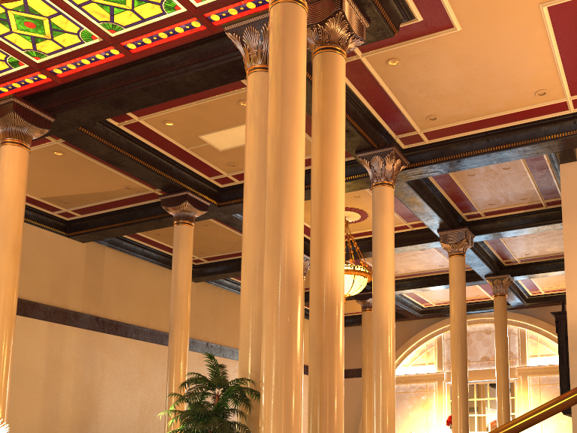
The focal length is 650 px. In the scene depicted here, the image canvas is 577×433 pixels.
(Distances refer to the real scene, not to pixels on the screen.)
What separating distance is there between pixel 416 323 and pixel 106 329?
38.1 feet

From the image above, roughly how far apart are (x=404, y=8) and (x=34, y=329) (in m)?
9.81

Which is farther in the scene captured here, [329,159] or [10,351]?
[10,351]

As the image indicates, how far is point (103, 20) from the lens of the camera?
27.9 ft

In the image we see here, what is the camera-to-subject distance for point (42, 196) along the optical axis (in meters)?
13.7

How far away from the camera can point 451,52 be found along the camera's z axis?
867 centimetres

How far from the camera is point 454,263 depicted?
13634 mm

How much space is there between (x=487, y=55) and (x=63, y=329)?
1022 cm

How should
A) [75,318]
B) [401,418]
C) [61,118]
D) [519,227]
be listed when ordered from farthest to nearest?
1. [401,418]
2. [75,318]
3. [519,227]
4. [61,118]

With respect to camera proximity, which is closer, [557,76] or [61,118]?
[557,76]

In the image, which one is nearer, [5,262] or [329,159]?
[329,159]

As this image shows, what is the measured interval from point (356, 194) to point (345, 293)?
2.02m

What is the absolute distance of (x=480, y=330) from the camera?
21511 millimetres

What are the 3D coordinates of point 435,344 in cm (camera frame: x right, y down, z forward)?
(517, 437, 2216)

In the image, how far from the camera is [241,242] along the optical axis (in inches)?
628

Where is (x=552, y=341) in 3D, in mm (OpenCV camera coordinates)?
(8569, 3890, 19990)

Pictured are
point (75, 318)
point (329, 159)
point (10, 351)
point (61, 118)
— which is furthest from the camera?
point (75, 318)

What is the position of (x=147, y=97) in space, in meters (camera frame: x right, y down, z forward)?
(-1.84, -1.50, 9.46)

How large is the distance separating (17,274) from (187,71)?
3418 mm

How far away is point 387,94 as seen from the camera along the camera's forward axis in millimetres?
9670

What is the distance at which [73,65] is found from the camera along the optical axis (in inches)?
370

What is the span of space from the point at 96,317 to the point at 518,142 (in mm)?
9846

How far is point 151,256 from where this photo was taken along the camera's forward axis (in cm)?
1663
